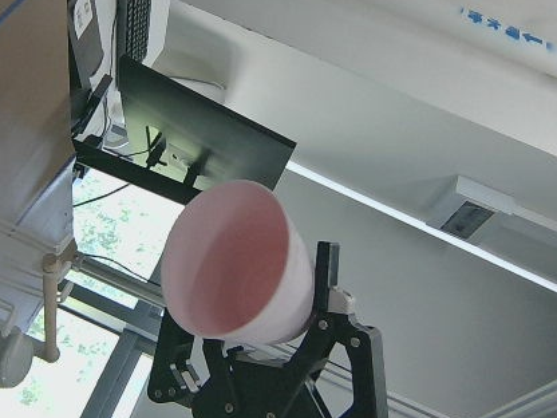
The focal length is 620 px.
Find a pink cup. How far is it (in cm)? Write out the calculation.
Position in the image: (214, 300)
Edge pixels: (237, 181), (237, 340)
Apparent size = 340 − 181 = 159 px
Actual size ≈ 9.6 cm
Depth = focal length × actual size ÷ apparent size = 620 × 9.6 ÷ 159 = 37.4 cm
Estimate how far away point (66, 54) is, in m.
0.869
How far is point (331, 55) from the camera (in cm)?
236.7
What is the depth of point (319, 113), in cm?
255.2
